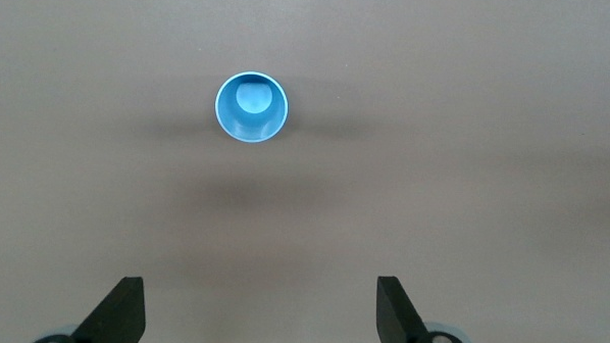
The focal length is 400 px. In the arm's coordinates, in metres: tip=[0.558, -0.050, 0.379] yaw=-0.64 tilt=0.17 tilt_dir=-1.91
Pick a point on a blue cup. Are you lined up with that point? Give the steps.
Blue cup: at (250, 101)
Spot straight below the gripper: (263, 114)
Offset right in the picture: about -0.017 m
Offset up in the picture: about 0.015 m
Picture right, in the arm's axes = (cos(yaw), sin(yaw)) = (cos(-0.64), sin(-0.64)) = (0.802, -0.597)
Picture up, in the arm's axes = (-sin(yaw), cos(yaw)) = (0.597, 0.802)
Move = offset right * picture right + offset up * picture up = -0.017 * (0.802, -0.597) + 0.015 * (0.597, 0.802) = (-0.005, 0.022) m
New position = tip + move = (0.558, -0.050) + (-0.005, 0.022) = (0.553, -0.028) m
Distance to move = sqrt((-0.005)^2 + 0.022^2) = 0.023 m
Lined up (within 0.02 m)? 0.023 >= 0.02, so no
